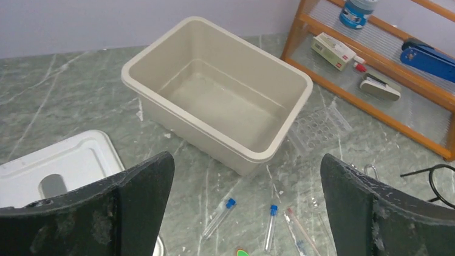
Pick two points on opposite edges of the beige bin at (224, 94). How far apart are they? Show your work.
Physical span: about 28.7 cm
Edges: (148, 46), (286, 132)
Span in pixels = sqrt((286 - 148)^2 + (132 - 46)^2) = 163 px
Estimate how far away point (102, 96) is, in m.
0.561
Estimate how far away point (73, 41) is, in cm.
59.3
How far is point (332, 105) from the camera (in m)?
0.668
